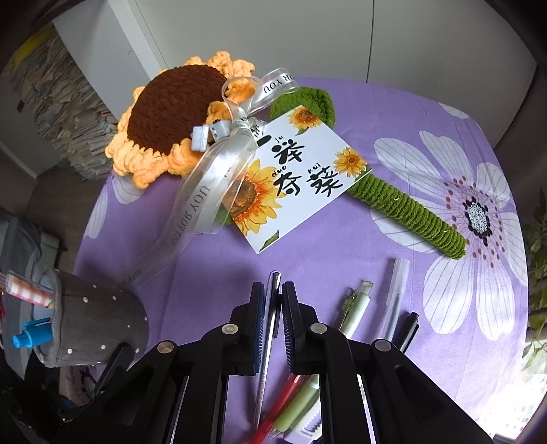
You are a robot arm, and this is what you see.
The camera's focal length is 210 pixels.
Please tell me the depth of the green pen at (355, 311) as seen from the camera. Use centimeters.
12.9
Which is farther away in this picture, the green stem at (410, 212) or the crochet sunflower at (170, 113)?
crochet sunflower
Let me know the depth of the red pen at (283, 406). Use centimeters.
11.1
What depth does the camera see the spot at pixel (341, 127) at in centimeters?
20.2
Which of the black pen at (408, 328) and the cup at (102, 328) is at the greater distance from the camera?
black pen
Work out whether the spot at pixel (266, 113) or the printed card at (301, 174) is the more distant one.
spot at pixel (266, 113)
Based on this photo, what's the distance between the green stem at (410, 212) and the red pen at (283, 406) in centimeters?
17.1
